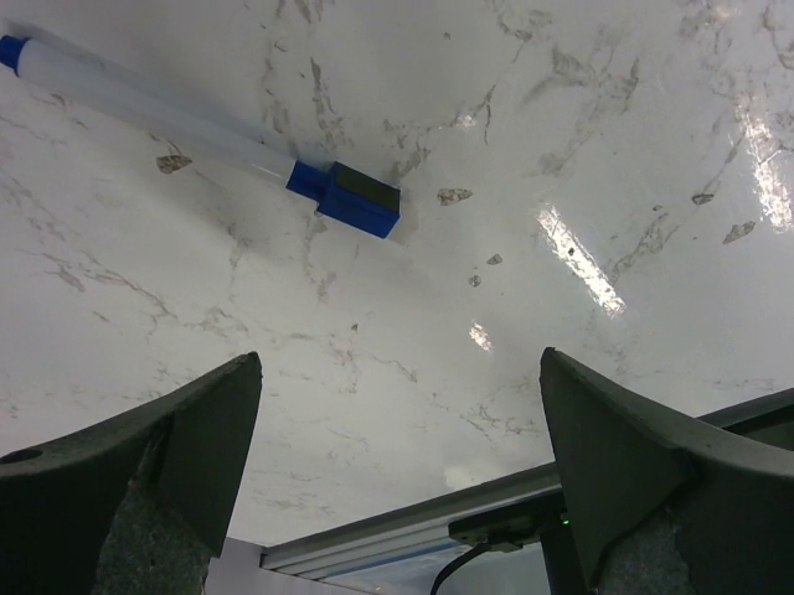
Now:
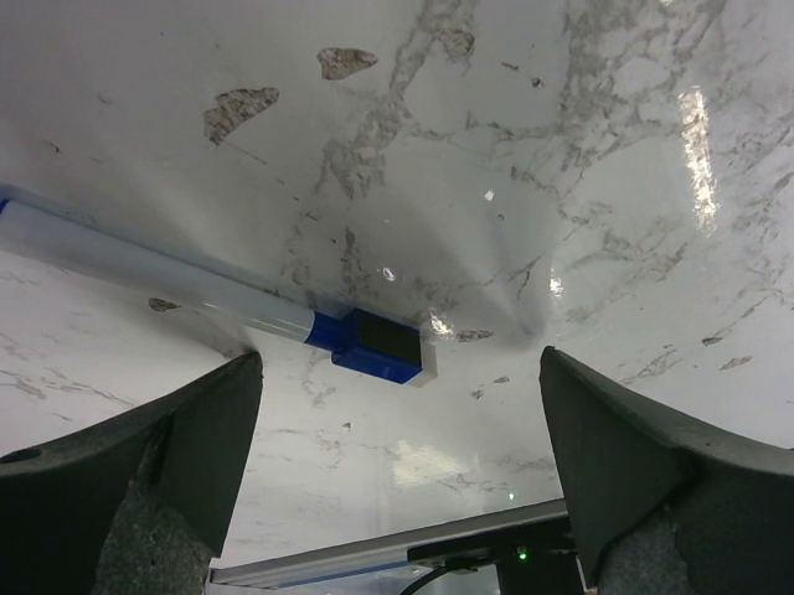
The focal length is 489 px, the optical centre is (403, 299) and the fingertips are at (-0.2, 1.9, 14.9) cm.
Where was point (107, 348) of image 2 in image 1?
[129, 224]
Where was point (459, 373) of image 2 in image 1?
[449, 250]
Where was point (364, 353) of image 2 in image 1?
[341, 194]
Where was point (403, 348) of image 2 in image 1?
[380, 194]
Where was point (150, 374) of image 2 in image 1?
[170, 258]
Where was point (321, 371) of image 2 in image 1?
[319, 249]
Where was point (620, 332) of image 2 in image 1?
[601, 188]
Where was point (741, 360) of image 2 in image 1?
[743, 227]
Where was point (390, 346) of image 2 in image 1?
[366, 190]
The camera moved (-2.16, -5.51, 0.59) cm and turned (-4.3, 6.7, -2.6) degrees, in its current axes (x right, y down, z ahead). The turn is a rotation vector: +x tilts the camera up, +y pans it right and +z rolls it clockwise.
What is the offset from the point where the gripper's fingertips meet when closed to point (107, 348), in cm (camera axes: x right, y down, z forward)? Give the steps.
Same point in image 1: (129, 224)
Lens distortion: small
Corrected for the turn = (129, 224) rotated by (4.3, -6.7, 2.6) degrees = (48, 163)
Parallax in y = 163 - 348 = -185 px
Pixels from centre = 163 - 299 = -136 px
Depth = (focal length * move down - pixels from centre * move ahead) / parallax = (489 * (-5.51) - (-136) * 0.59) / (-185) = (-2694.39 - (-80.24)) / (-185) = -2614.15 / (-185) = 14.1 cm
Right of the camera: about -8.7 cm
Down from the camera: about 1.5 cm
Offset = (right, down, depth) - fingertips = (-8.7, 1.5, 14.1) - (-0.2, 1.9, 14.9) = (-8.5, -0.4, -0.8) cm
Between the fingers? no
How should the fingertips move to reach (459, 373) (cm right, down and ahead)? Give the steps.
Same point in image 1: (449, 250)
Lens distortion: small
Corrected for the turn = (449, 250) rotated by (4.3, -6.7, 2.6) degrees = (395, 214)
Parallax in y = 214 - 373 = -159 px
Pixels from centre = 214 - 299 = -85 px
Depth = (focal length * move down - pixels from centre * move ahead) / parallax = (489 * (-5.51) - (-85) * 0.59) / (-159) = (-2694.39 - (-50.15)) / (-159) = -2644.24 / (-159) = 16.6 cm
Right of the camera = (x - centre x) * depth / focal length = (459 - 403) * 16.6 / 489 = 1.9 cm
Down from the camera = (y - centre y) * depth / focal length = (373 - 299) * 16.6 / 489 = 2.5 cm
Offset = (right, down, depth) - fingertips = (1.9, 2.5, 16.6) - (-0.2, 1.9, 14.9) = (2.1, 0.6, 1.7) cm
Between the fingers? maybe
